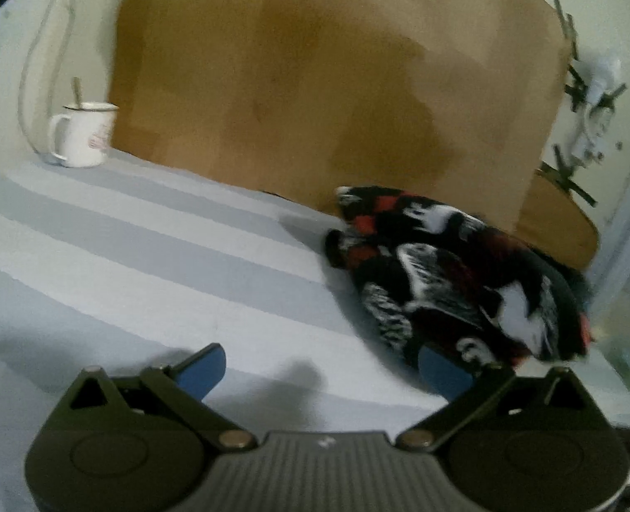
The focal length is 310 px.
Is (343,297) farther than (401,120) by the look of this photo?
No

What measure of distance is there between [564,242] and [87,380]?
749 millimetres

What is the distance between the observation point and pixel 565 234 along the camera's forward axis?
0.493m

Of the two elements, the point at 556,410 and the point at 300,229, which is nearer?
the point at 556,410

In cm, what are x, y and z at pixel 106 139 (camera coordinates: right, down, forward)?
(-29.0, -16.4, 32.9)

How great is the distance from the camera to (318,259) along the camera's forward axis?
316mm

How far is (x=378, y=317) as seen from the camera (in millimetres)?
234

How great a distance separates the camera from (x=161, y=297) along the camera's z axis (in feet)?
0.626

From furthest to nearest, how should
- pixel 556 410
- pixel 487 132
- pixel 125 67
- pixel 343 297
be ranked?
pixel 487 132 > pixel 125 67 > pixel 343 297 > pixel 556 410

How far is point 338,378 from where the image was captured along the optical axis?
18.6 centimetres

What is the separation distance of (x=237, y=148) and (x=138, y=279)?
273mm

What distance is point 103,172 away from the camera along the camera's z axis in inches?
12.30

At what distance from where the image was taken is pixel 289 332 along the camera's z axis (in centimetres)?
20.9

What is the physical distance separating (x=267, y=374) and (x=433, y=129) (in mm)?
415

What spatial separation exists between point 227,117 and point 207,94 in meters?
0.049

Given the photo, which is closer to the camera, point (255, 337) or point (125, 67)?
point (255, 337)

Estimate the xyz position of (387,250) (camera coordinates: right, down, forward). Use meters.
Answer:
(0.061, -0.005, 0.253)

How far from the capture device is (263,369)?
0.172 metres

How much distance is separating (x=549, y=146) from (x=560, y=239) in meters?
0.200

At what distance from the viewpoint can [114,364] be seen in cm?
13.3

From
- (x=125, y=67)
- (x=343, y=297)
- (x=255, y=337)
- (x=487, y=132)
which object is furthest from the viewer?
(x=487, y=132)

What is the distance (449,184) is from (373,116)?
163mm

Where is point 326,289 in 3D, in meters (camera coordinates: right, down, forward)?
(0.010, 0.030, 0.271)
